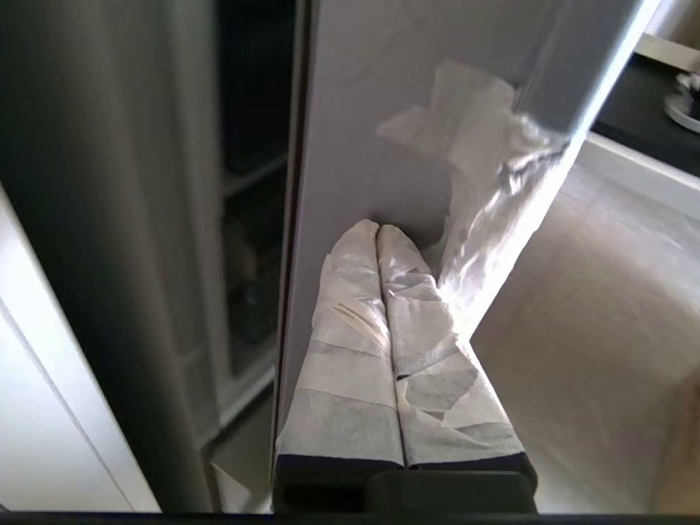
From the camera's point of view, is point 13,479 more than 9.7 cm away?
yes
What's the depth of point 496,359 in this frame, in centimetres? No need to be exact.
Approximately 144 cm.
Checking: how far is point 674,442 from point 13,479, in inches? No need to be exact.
About 59 in, straight-line.
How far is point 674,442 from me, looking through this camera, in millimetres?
The depth is 1261 mm.
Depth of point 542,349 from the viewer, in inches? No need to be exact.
It's roughly 58 in from the lens.
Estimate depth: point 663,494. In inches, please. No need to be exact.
47 in or so.
